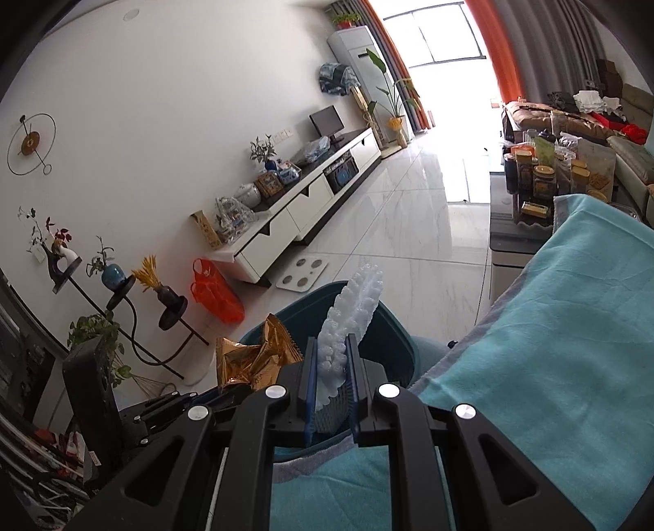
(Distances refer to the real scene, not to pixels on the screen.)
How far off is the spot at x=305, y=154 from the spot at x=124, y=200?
146.0 centimetres
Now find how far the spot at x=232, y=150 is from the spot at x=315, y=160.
71.2 centimetres
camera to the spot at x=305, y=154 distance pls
192.1 centimetres
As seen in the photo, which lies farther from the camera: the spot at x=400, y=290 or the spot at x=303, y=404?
the spot at x=400, y=290
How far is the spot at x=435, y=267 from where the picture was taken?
114.8 centimetres
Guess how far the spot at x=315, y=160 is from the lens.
193.5 centimetres
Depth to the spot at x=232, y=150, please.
154.2 centimetres
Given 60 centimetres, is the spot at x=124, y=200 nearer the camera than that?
no
